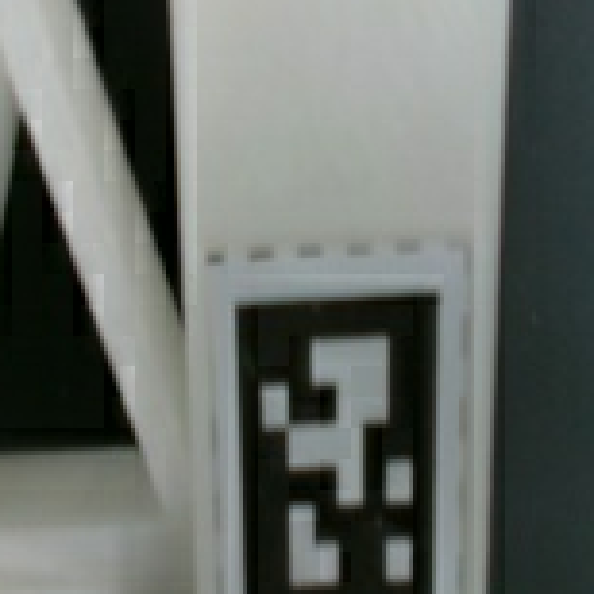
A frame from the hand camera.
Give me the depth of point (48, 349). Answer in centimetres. 9.6 centimetres
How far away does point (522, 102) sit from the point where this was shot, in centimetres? 8.8 centimetres
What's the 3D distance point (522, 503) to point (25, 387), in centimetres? 8.0 centimetres
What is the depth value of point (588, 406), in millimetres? 94 millimetres
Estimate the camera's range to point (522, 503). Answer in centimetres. 9.7 centimetres
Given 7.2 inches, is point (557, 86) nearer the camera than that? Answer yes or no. yes
